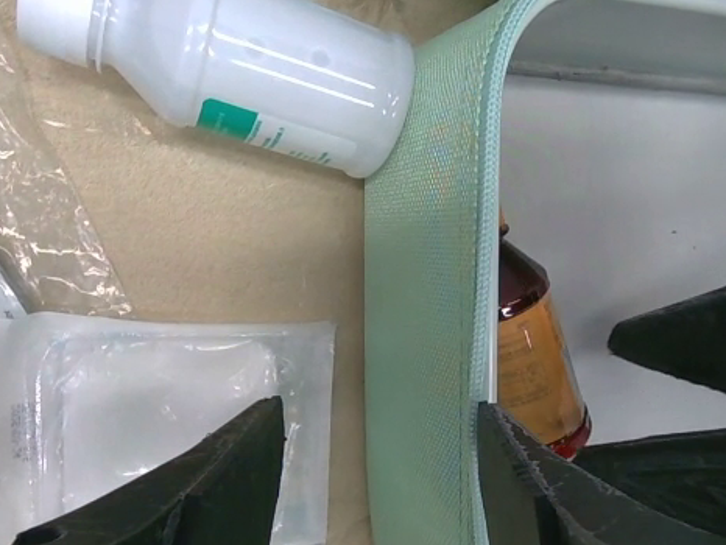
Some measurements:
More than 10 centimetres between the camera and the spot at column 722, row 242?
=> Yes
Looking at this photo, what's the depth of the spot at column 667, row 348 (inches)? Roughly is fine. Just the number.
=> 8
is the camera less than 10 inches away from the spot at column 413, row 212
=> Yes
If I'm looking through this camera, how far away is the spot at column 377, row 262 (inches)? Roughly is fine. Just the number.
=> 8
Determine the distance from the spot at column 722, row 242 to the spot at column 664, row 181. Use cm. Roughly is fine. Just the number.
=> 5
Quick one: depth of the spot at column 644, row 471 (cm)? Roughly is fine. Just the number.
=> 15
